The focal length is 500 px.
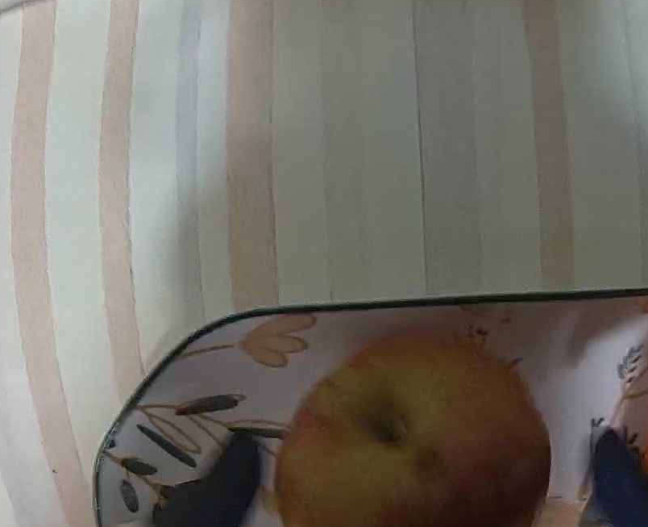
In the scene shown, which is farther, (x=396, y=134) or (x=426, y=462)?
(x=396, y=134)

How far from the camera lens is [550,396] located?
140mm

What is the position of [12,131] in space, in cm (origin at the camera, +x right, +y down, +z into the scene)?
(-11.5, -4.8, 14.9)

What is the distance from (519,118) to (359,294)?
0.250 feet

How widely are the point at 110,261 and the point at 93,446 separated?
6.5 centimetres

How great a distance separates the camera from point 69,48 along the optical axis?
0.484 feet

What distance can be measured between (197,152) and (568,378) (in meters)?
0.137

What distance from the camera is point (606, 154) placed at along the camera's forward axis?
0.145m

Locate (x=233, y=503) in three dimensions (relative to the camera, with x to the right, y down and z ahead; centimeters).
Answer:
(-2.0, 4.6, 8.9)

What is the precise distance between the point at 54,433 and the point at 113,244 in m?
0.072

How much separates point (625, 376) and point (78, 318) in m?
0.184

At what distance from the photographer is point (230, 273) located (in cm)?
15.0

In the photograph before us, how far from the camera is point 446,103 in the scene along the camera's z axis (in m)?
0.146

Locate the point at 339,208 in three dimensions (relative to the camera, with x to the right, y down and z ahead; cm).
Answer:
(0.5, -1.6, 14.8)

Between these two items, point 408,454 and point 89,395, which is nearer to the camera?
point 408,454

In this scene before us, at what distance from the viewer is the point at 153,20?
0.147m

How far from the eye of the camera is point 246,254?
14.9cm

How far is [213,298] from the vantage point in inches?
5.91

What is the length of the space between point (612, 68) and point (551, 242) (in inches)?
2.73

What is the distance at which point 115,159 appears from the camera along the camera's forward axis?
14.9 centimetres
